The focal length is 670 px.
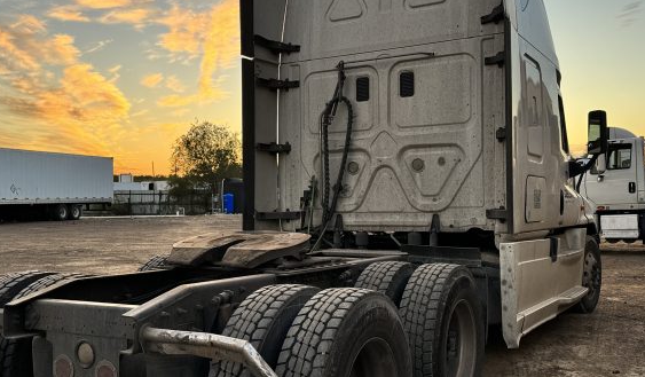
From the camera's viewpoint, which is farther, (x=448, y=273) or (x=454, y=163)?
(x=454, y=163)

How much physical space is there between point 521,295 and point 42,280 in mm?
3284

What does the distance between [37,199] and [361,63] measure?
34018 millimetres

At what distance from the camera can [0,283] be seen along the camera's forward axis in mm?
3655

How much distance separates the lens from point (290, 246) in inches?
152

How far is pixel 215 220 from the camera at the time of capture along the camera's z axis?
37.4 m

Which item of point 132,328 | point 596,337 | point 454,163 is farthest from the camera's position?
point 596,337

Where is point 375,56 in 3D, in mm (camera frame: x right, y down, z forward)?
(439, -1097, 5557)

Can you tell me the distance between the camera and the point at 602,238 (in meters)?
17.1

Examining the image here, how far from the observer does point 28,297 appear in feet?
9.95

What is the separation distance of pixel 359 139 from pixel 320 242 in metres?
0.93

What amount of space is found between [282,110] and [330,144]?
566 millimetres

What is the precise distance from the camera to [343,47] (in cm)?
569

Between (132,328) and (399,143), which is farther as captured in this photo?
(399,143)

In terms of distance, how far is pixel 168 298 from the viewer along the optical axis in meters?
2.80

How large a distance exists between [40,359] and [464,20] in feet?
12.8

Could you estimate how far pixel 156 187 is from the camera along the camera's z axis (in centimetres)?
7183

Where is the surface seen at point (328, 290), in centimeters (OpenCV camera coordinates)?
(3, 47, 308)

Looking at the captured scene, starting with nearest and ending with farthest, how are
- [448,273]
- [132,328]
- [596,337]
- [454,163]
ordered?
[132,328] → [448,273] → [454,163] → [596,337]

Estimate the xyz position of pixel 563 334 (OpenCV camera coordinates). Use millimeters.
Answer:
(2466, 1491, 6845)

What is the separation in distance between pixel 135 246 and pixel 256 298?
16.2 metres

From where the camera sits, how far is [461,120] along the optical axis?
5.22 m

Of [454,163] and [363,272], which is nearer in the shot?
[363,272]
